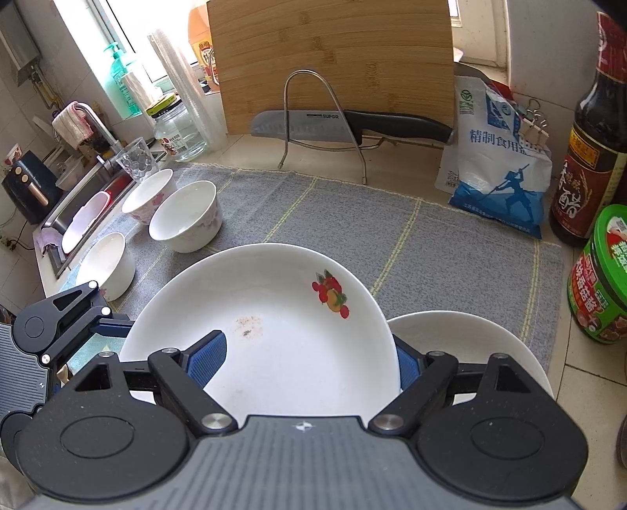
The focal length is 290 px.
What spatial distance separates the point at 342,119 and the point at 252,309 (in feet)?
0.87

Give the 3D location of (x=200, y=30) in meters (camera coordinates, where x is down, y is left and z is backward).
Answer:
(-0.441, 0.192, -0.382)

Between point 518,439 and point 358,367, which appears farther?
point 358,367

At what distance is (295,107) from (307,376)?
344mm

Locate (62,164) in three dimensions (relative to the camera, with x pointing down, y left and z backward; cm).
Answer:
(-51.3, 119.6, -100.7)

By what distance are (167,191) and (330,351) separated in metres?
0.39

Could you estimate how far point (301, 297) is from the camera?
0.533ft

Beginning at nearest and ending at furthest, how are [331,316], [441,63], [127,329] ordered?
1. [331,316]
2. [127,329]
3. [441,63]

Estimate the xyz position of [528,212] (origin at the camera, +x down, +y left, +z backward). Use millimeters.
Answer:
(-56, -224, -223)

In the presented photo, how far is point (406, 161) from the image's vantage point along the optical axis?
0.36 m

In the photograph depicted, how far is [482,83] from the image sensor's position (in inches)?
8.45

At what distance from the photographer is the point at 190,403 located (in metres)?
0.06

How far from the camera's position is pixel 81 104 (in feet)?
1.81

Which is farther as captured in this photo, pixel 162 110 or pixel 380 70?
pixel 162 110

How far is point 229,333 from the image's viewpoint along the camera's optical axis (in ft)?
0.56

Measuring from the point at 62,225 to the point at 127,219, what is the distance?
2.334 feet

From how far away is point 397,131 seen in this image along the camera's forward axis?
0.29m

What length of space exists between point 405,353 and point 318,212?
0.26 meters

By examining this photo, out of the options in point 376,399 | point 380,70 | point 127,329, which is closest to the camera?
point 376,399

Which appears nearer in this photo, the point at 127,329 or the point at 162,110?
the point at 127,329

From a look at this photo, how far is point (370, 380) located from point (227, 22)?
48.2 cm

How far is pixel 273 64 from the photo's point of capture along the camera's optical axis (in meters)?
0.33

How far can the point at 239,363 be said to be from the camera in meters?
0.16
